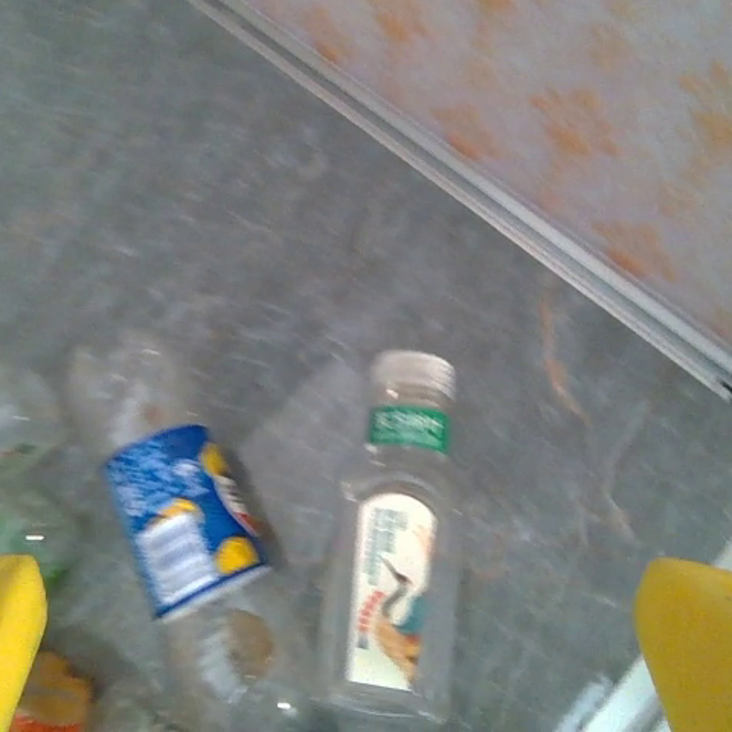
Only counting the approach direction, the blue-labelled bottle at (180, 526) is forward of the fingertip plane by 13.8 centimeters.
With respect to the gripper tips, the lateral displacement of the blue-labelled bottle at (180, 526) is 7.1 centimeters left.
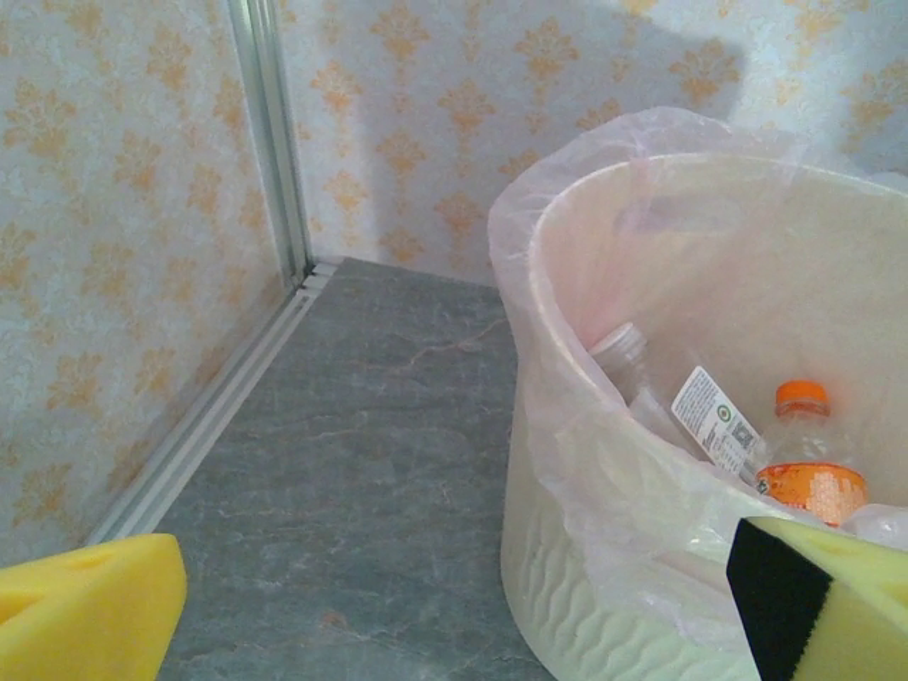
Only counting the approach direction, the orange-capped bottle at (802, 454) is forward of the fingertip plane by 22.5 centimeters.
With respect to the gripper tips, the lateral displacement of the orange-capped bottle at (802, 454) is 22.5 centimeters right.
